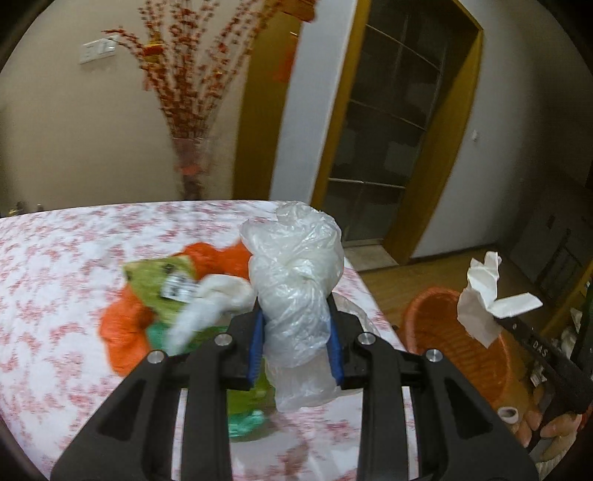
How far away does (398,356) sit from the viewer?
69 mm

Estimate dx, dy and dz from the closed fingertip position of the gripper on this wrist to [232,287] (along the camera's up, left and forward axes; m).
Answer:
(-0.007, 0.057, 0.070)

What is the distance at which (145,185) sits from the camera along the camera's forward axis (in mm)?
722

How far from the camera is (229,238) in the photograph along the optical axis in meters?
0.386

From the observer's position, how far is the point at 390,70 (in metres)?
0.974

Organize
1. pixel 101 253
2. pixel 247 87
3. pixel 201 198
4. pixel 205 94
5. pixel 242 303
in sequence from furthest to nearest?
pixel 247 87
pixel 201 198
pixel 205 94
pixel 101 253
pixel 242 303

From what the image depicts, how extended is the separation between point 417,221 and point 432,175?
0.361 m

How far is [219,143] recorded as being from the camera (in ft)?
2.412

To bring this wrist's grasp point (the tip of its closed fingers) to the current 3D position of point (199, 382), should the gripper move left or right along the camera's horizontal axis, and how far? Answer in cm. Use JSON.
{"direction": "left", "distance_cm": 2.8}

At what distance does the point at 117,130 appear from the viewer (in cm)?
55.2

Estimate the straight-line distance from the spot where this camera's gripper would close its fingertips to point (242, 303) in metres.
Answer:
0.086

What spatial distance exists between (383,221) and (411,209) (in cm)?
26.1

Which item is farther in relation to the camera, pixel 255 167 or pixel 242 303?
pixel 255 167

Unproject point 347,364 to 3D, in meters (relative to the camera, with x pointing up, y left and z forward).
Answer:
(-0.041, -0.018, 0.068)

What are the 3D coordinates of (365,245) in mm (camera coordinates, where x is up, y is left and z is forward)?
(-26, -587, 1833)

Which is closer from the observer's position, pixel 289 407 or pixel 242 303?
pixel 289 407

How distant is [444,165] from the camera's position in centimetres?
122.7

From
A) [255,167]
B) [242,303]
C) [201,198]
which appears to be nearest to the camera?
[242,303]

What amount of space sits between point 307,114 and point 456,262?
2.170 metres

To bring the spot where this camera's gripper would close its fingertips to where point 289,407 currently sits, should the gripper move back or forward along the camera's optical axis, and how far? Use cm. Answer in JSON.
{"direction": "back", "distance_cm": 3.1}

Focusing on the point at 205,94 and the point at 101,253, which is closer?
the point at 101,253

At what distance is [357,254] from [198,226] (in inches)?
58.50

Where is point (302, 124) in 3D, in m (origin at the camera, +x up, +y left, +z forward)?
(0.457, -0.030, 0.801)

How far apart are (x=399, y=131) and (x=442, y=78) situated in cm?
59.5

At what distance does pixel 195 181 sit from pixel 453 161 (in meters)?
1.506

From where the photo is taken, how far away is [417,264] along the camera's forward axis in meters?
1.778

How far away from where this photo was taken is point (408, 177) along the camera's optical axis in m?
1.538
